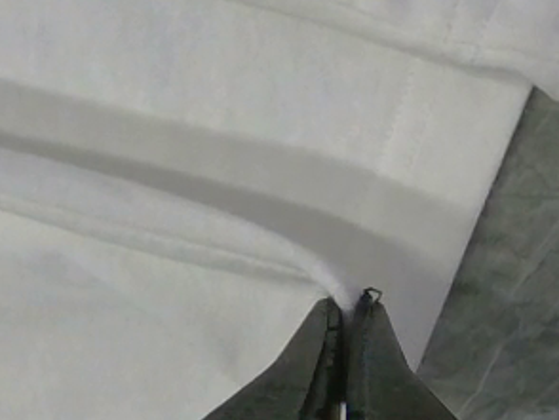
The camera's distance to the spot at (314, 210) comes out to 0.170 meters.
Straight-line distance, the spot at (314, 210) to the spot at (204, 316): 0.038 meters.
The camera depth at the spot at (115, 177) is 0.175 meters.
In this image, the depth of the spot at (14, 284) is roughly 0.185 meters.
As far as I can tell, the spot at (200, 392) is 0.186 meters from the camera.
